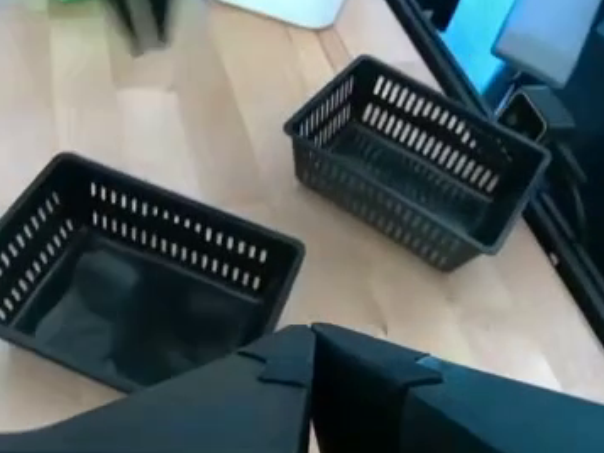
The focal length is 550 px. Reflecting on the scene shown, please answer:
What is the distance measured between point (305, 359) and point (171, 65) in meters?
0.474

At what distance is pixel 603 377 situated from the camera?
1.282ft

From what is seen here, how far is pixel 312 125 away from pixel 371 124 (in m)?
0.077

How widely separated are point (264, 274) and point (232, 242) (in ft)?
0.097

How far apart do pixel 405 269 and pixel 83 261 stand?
0.758ft

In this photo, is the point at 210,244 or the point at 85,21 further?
the point at 85,21

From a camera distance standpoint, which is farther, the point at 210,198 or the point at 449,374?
the point at 210,198

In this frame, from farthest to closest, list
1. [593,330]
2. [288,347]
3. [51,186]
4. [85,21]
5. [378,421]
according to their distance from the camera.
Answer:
[85,21], [593,330], [51,186], [288,347], [378,421]

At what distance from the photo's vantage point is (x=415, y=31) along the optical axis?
60.3 centimetres

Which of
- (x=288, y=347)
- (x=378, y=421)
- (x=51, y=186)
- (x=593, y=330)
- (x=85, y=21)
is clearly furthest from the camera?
(x=85, y=21)

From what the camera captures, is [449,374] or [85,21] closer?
[449,374]

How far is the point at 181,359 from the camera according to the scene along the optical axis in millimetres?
336

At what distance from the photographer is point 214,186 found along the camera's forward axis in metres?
0.430

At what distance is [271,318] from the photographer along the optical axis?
0.320 meters

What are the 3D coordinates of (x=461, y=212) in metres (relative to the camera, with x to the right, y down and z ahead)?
(0.127, -0.011, 0.456)

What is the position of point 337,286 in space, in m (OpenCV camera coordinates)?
(0.025, 0.044, 0.400)

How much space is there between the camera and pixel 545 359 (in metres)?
0.399

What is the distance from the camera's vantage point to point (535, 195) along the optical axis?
0.461 m

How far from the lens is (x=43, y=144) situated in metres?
0.422

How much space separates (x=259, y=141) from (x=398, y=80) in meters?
0.122

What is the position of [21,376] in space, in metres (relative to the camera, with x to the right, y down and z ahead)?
(-0.168, 0.089, 0.310)

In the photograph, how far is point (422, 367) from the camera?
0.073 meters

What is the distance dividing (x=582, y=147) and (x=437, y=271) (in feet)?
1.563
